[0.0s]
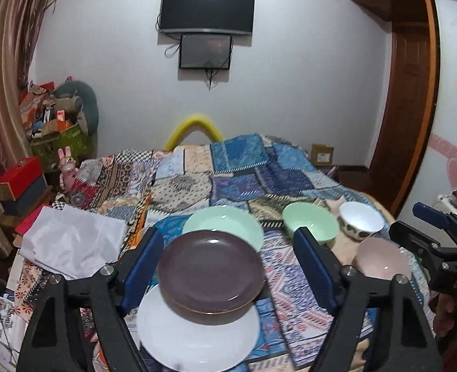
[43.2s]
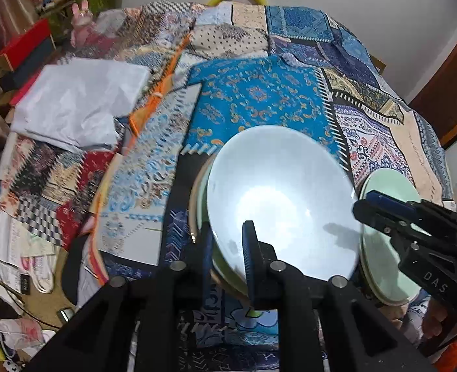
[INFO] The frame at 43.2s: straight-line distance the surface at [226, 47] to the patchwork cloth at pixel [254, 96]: 0.304 m.
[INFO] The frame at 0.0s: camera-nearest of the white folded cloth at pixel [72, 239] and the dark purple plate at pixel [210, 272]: The dark purple plate.
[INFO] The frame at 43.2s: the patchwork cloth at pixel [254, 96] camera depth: 0.267 m.
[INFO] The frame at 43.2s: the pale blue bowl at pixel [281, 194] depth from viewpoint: 0.155 m.
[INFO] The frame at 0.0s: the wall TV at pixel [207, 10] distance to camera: 1.054 m.
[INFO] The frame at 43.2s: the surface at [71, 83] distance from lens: 0.368 m.
